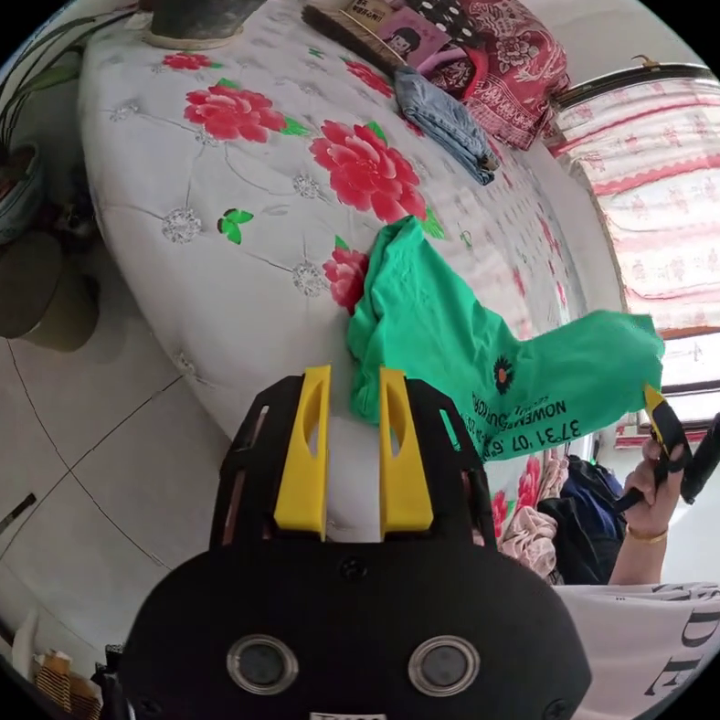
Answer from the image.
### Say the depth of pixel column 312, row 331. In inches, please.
I'd estimate 9.7 in.

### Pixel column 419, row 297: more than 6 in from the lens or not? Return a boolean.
true

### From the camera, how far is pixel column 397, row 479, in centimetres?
That's 7.1 cm.

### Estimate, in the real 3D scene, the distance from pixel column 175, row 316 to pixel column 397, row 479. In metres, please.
Estimated: 0.220 m.

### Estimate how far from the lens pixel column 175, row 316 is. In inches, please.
About 7.4 in from the camera.

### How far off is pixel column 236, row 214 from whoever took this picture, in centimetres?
Around 21.3 cm.

